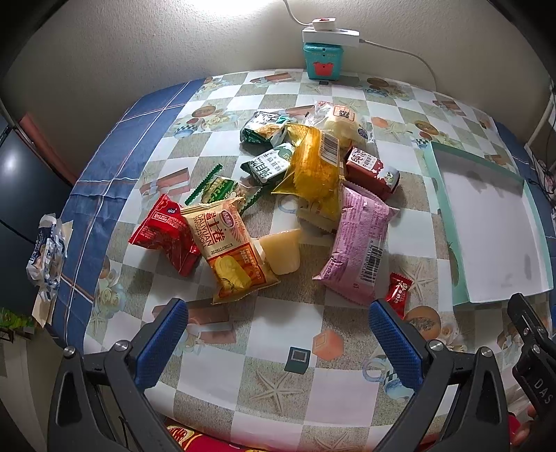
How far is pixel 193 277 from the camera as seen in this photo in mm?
225

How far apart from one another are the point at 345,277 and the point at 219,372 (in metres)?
0.154

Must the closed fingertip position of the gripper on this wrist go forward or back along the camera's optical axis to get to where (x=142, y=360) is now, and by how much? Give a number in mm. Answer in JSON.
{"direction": "back", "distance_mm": 71}

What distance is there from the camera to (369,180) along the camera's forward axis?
226 millimetres

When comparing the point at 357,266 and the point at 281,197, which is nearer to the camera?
the point at 357,266

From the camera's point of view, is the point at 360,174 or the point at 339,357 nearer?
the point at 339,357

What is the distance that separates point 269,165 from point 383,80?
1.346 feet

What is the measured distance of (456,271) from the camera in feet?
0.573

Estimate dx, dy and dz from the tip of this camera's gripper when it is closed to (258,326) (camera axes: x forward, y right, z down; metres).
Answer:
(0.066, -0.018, 0.051)

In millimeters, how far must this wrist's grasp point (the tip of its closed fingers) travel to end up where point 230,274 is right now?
74

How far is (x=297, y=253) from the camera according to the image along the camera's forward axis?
7.90 inches

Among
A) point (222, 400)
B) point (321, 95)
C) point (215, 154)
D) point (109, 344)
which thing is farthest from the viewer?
point (321, 95)

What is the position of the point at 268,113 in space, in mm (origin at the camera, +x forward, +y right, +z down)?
(289, -13, -192)

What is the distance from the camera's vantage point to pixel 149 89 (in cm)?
47.4

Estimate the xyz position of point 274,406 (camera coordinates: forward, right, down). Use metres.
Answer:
(0.158, -0.003, 0.160)

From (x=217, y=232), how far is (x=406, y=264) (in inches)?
7.97

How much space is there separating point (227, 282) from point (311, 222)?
0.105 m

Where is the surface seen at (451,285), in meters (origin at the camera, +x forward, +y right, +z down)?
(0.184, 0.205, 0.055)

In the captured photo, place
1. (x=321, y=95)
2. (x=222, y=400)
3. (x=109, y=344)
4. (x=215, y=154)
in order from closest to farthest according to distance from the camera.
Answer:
(x=222, y=400) → (x=109, y=344) → (x=215, y=154) → (x=321, y=95)

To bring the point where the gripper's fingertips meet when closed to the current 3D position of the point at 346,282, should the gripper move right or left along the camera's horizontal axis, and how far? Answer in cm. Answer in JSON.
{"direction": "right", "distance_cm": 6.3}

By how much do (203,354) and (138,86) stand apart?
0.772 m

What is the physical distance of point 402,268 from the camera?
20.3cm

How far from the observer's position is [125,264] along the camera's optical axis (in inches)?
9.51

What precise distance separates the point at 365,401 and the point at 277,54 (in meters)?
0.656

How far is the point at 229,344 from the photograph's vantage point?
0.625 ft

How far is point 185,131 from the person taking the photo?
1.117 feet
